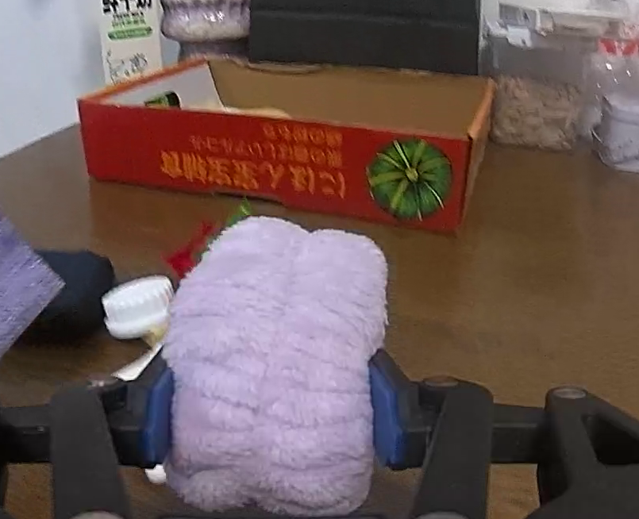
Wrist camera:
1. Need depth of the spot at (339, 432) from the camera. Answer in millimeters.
Roughly 107 mm from the viewpoint.
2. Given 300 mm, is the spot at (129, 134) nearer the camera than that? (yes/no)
No
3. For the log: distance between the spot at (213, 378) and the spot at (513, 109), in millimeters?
It's about 552 mm.
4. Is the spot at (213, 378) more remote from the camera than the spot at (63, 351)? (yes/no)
No
